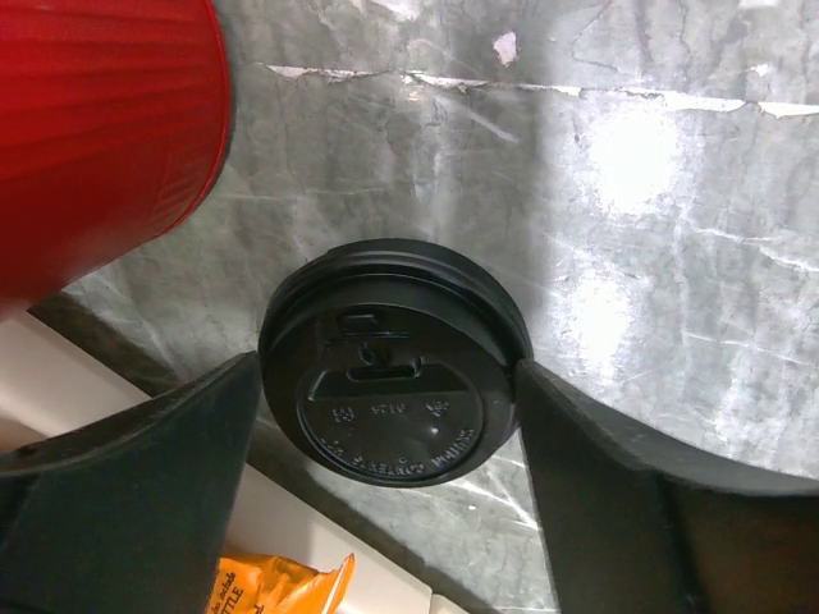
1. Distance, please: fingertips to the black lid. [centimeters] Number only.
1.5
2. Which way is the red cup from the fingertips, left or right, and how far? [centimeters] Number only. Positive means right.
-5.0
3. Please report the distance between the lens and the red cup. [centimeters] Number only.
9.4
